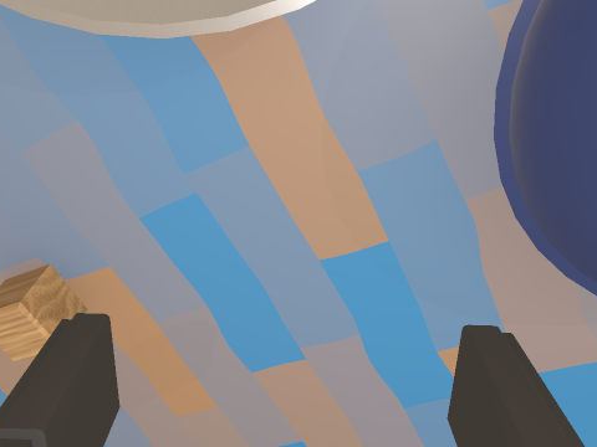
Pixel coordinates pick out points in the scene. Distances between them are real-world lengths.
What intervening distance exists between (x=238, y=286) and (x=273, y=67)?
0.08 m

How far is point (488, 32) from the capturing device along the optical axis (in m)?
0.14

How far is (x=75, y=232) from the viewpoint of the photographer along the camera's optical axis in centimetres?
18.8

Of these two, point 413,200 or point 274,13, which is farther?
point 413,200

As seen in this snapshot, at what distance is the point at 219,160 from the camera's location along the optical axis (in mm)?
165

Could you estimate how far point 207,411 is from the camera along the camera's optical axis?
0.23 metres

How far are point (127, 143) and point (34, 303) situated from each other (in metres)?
0.07

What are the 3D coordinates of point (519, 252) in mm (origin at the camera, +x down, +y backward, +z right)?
(9, -170, 65)

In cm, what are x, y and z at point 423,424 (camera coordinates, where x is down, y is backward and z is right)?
(7.7, -21.8, 4.8)

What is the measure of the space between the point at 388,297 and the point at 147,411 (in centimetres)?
12.1

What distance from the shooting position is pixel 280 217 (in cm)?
17.4

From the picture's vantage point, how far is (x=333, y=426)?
226mm

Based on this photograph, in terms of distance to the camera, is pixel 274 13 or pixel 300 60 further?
pixel 300 60

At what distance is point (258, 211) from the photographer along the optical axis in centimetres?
17.4

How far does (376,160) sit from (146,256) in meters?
0.09

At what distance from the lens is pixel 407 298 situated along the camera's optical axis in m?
0.18
